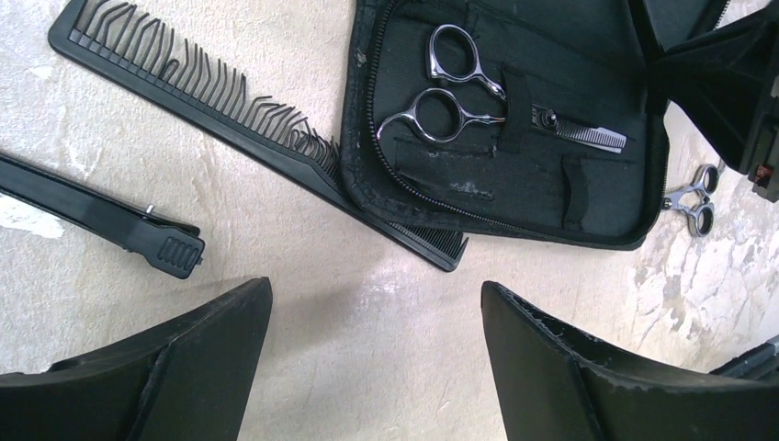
### Find the left/right offset of the comb at (x=120, y=41) relative to the tips of the gripper. Give it in mm. Reply in plain English.
80 millimeters to the left, more or less.

### Find the left/right offset of the black case at (x=512, y=183) relative to the tips of the gripper. Give it in mm. Reply in plain English.
67 millimeters to the right, more or less.

### depth of the comb at (x=120, y=41)
Give it in mm. Reply in plain English.
The comb at (x=120, y=41) sits about 125 millimeters away.

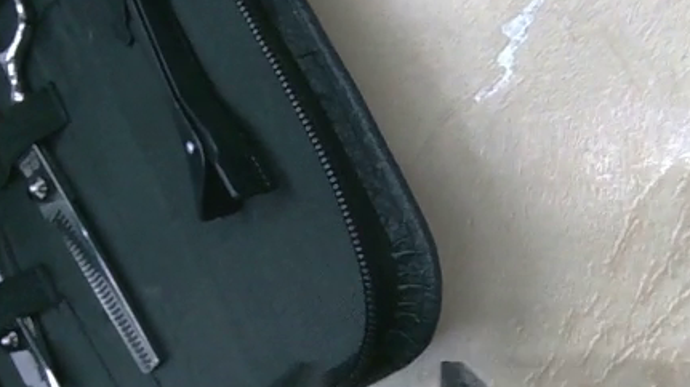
### Find the left/right offset of the scissors at (x=48, y=191) relative to the tips of the gripper. Give it in mm. Reply in plain English.
112 millimeters to the left, more or less.

### depth of the scissors at (x=48, y=191)
Give it in mm. Reply in plain English.
The scissors at (x=48, y=191) sit about 232 millimeters away.

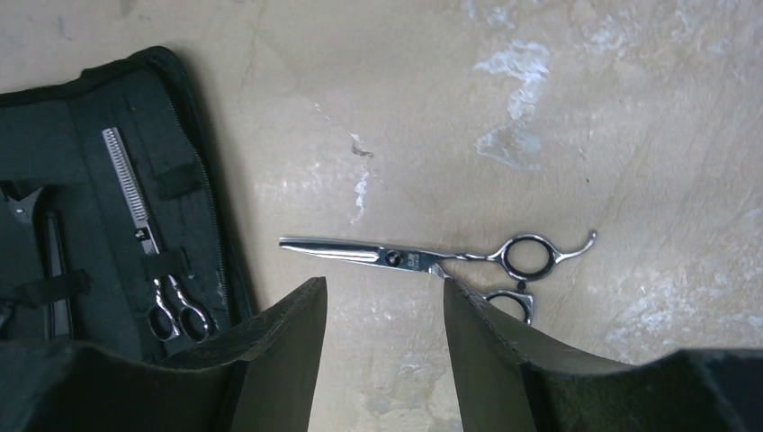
### Find the left/right offset of the black case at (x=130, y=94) relative to the tips of the gripper. Give it in mm. Reply in plain English.
156 millimeters to the left, more or less.

### depth of the black case
Give it in mm. Reply in plain English.
The black case sits about 237 millimeters away.

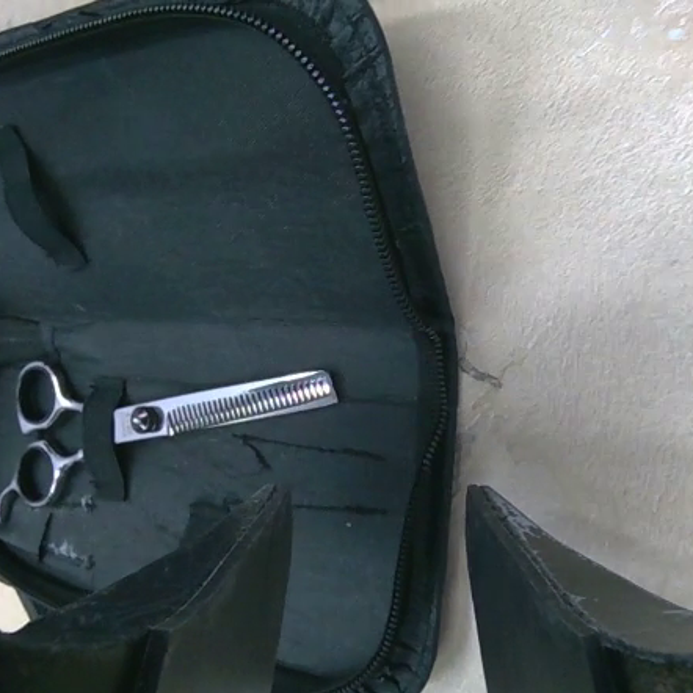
### Find the left/right offset of the black case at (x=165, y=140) relative to the tips of the gripper. Give it in mm. Reply in plain English.
53 millimeters to the left, more or less.

### depth of the scissors
Give it in mm. Reply in plain English.
The scissors sit about 189 millimeters away.

